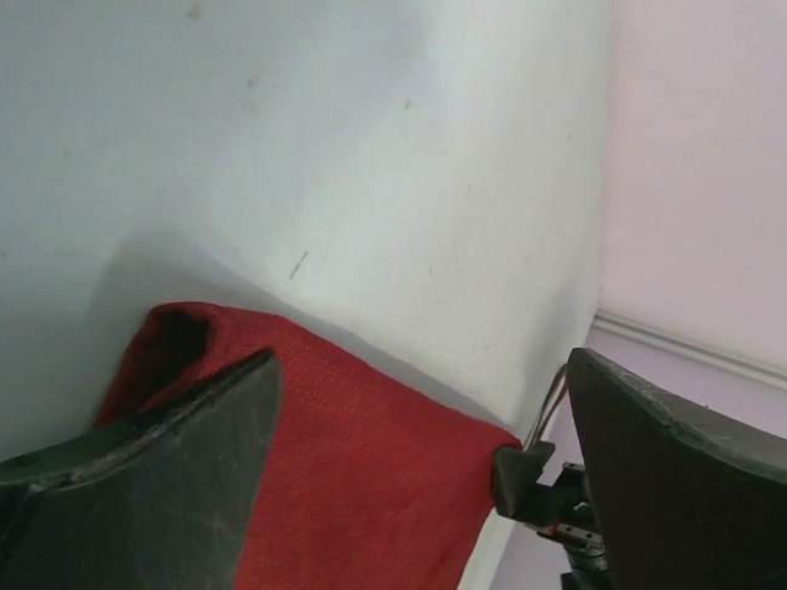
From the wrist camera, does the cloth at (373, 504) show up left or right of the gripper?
left
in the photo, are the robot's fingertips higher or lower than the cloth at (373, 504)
higher
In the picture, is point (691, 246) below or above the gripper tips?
above
